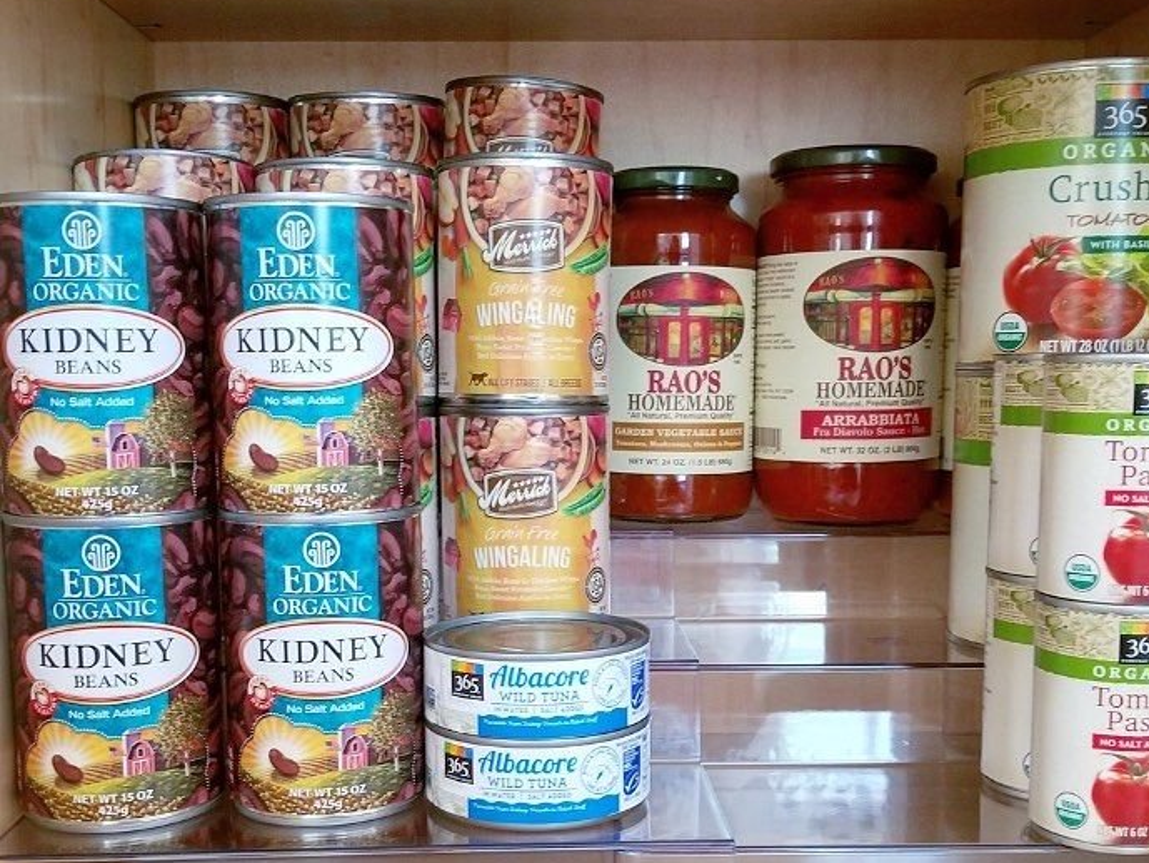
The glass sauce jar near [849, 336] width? 0.083 m
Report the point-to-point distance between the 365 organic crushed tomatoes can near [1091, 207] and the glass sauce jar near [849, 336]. 0.132 m
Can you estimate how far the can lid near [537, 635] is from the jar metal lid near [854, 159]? 0.263 m
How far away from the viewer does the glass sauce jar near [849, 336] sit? 0.925 m
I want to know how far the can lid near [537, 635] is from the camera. 0.840 m
